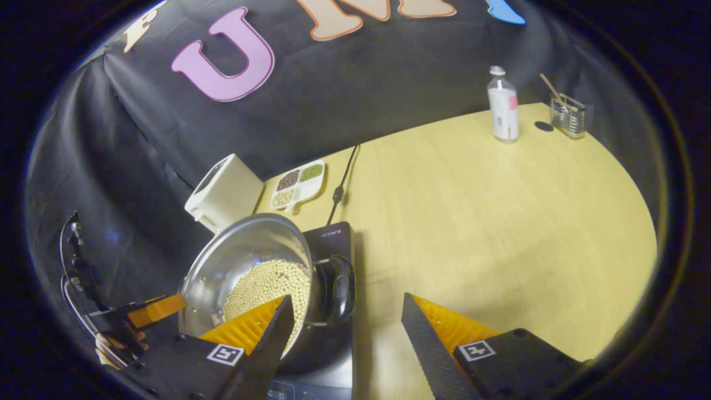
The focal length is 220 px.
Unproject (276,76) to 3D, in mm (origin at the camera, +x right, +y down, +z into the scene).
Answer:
(-181, -341, 406)

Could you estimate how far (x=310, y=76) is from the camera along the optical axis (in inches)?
16.28

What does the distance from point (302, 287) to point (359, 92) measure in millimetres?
471

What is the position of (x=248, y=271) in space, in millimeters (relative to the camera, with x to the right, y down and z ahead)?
(-175, 132, 302)

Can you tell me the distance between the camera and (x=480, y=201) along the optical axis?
314mm

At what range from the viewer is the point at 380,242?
340 millimetres

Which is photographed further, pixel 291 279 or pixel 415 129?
pixel 415 129

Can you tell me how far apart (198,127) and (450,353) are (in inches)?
29.37

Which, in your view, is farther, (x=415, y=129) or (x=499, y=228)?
(x=415, y=129)

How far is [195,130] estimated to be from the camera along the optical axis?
0.489m

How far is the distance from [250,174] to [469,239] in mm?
599

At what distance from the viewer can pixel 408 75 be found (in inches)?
16.42

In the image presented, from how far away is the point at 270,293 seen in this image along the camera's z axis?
25.8cm

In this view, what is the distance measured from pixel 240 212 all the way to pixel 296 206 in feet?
0.547

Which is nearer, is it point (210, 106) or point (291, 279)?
point (291, 279)

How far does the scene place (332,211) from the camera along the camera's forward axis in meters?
0.415

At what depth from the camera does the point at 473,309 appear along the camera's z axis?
20.0 cm
